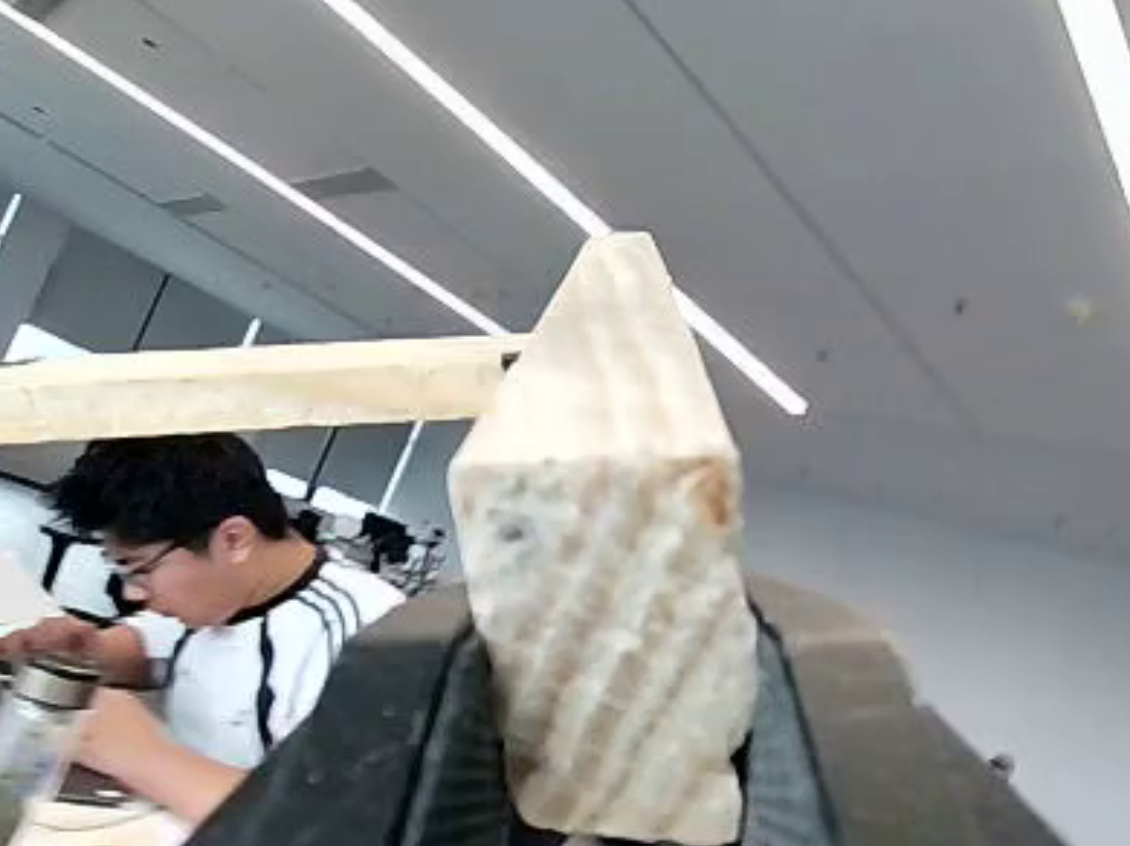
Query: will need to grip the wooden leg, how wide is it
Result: ~2.5 centimetres
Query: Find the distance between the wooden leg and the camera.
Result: ~7.8 centimetres
